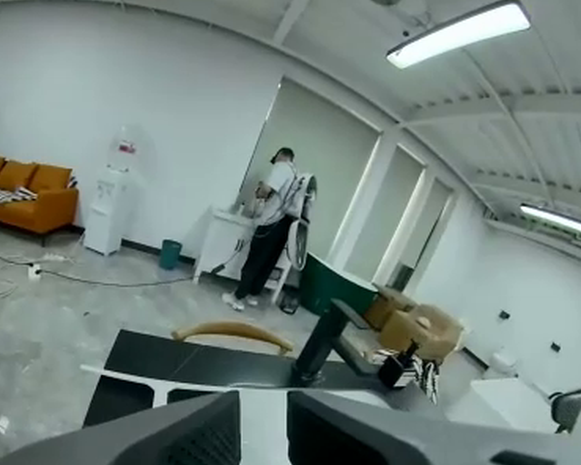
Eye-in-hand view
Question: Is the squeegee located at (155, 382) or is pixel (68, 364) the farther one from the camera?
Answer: I'd go with pixel (68, 364).

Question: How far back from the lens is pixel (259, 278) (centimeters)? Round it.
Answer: 221 centimeters.

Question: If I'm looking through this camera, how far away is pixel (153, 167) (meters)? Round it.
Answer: About 2.22 meters.

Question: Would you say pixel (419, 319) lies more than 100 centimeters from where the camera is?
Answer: yes

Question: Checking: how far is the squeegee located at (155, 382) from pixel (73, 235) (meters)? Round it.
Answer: I get 2.66 meters.

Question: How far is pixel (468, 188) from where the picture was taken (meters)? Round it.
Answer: It's 3.70 meters away.

